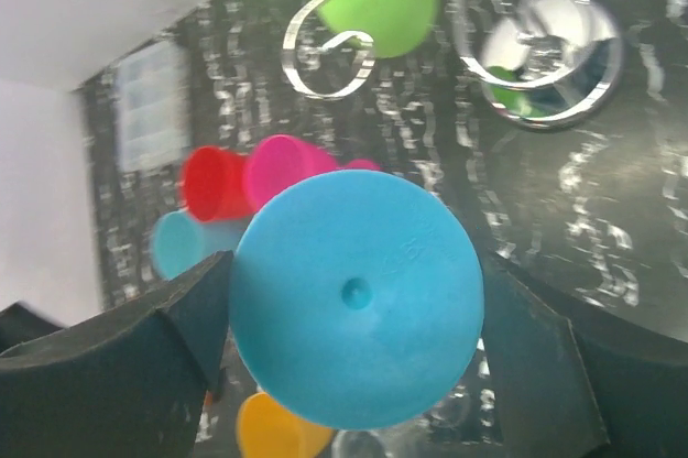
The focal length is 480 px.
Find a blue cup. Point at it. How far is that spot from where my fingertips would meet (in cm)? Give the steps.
Where the fingertips would meet: at (357, 260), depth ≈ 14.9 cm
Blue cup: at (357, 301), depth ≈ 13.3 cm
Forward = object depth - fingertip depth = 13.3 - 14.9 = -1.6 cm
Right of the fingertips ≈ 0.0 cm
Down from the fingertips ≈ 0.9 cm
Distance = sqrt(forward^2 + right^2 + down^2) = sqrt((-1.6)^2 + 0.0^2 + 0.9^2) = 1.8 cm
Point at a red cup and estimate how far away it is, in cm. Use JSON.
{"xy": [211, 172], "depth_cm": 57.1}
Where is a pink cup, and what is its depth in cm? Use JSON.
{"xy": [288, 160], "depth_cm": 51.2}
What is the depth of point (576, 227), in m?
0.49
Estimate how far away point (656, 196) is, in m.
0.46
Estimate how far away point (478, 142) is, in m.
0.55
